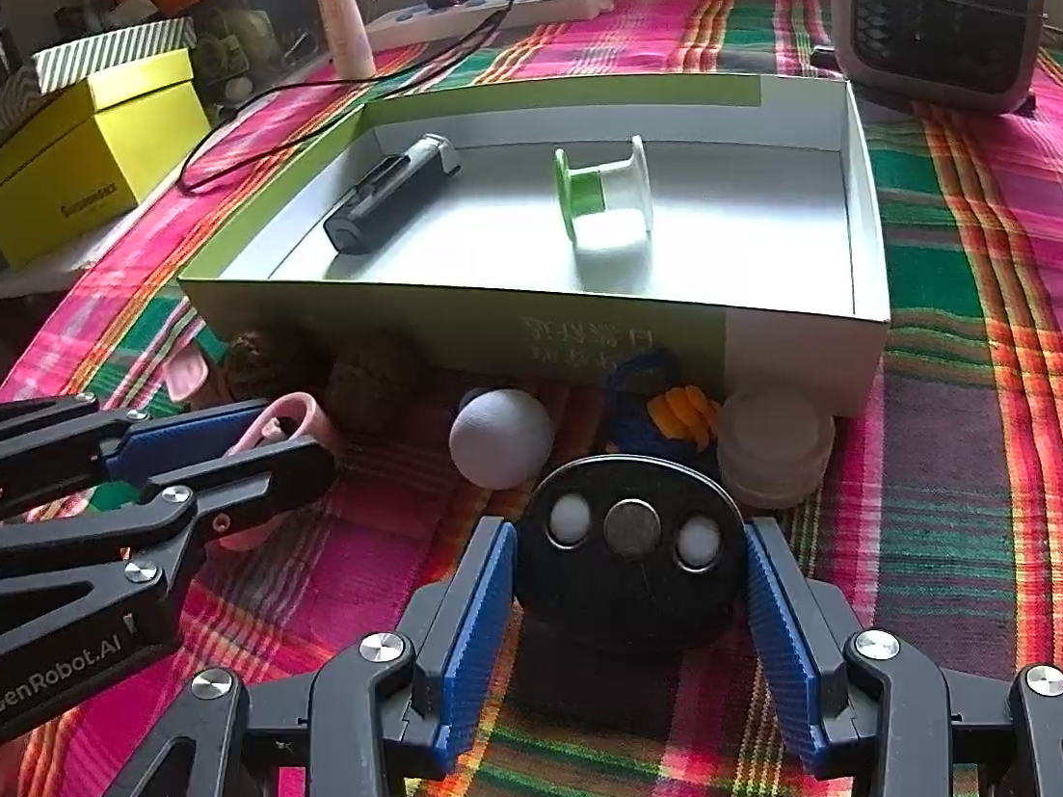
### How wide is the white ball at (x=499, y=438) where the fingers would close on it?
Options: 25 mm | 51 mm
25 mm

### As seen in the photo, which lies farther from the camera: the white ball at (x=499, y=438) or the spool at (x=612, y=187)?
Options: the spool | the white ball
the spool

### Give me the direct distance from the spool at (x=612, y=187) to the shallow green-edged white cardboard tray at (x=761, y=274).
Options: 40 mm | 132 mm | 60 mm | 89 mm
60 mm

